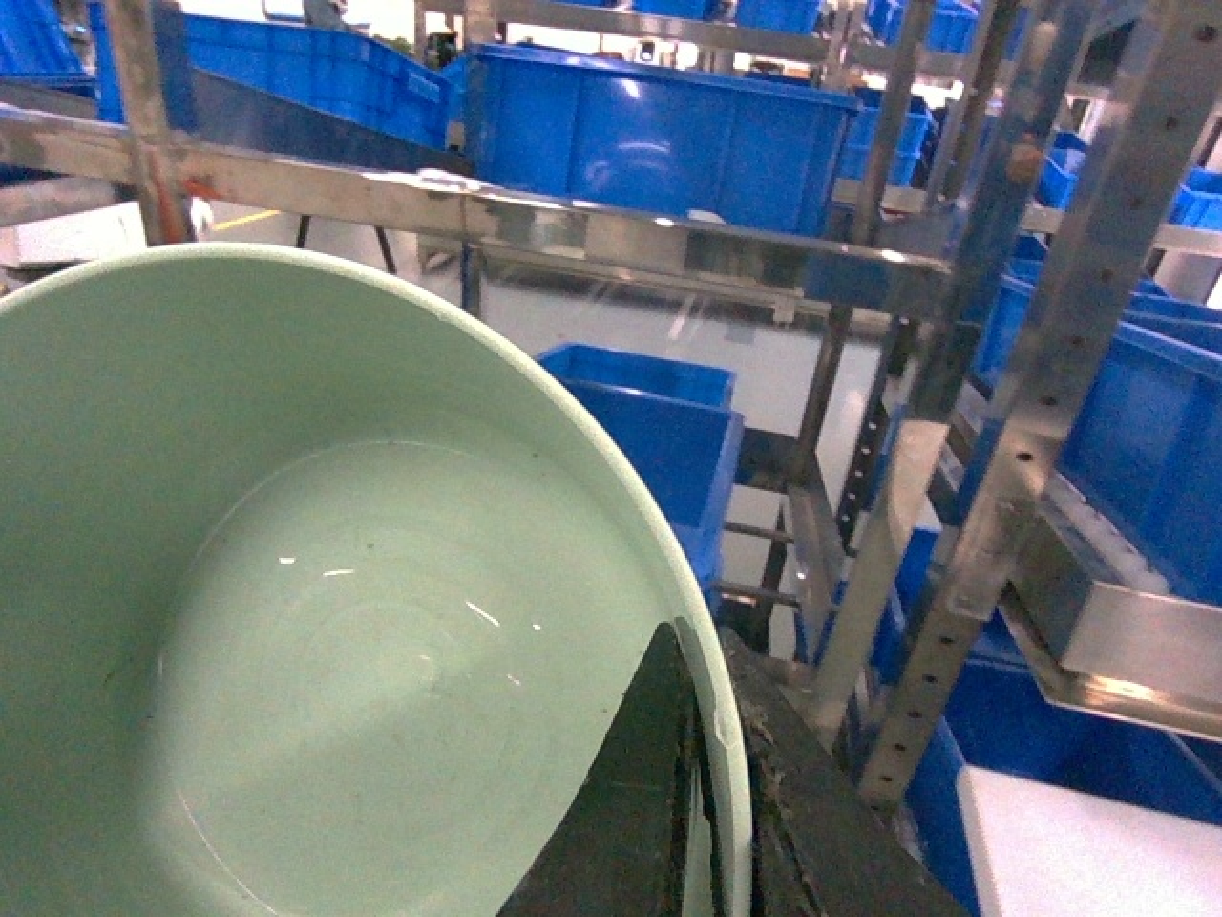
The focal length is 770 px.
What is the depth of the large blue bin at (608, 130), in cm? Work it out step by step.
Real span: about 48.0 cm
Endpoints: (468, 108), (836, 166)
Span in pixels = sqrt((836 - 468)^2 + (166 - 108)^2) = 373 px
Depth = focal length * real span / span in pixels = 770 * 48.0 / 373 = 99.1 cm
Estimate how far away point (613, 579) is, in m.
0.101
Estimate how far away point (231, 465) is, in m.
0.118
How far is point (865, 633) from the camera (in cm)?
73.7
